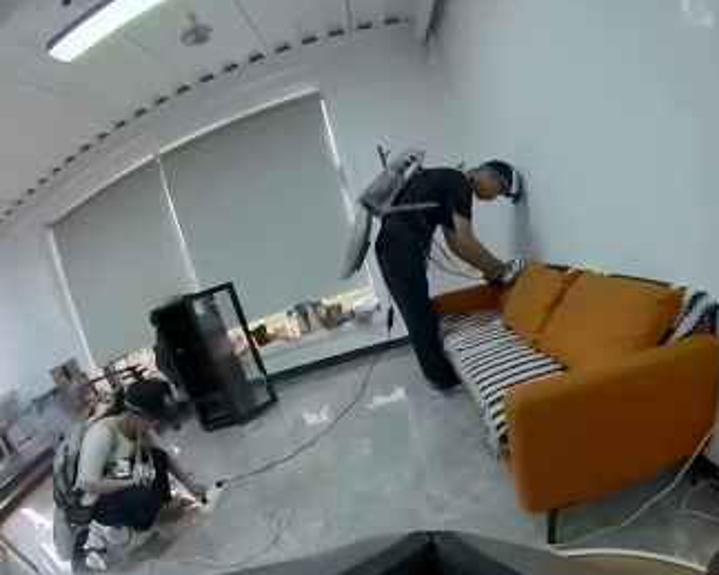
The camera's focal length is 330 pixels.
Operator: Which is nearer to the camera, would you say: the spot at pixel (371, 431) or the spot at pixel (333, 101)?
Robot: spot at pixel (371, 431)
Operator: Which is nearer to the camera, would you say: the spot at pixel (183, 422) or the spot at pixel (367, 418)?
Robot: spot at pixel (367, 418)
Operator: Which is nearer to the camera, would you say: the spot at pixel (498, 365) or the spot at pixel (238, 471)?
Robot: spot at pixel (498, 365)
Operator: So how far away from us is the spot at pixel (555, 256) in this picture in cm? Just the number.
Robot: 161
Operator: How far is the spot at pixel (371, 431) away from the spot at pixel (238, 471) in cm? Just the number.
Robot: 86
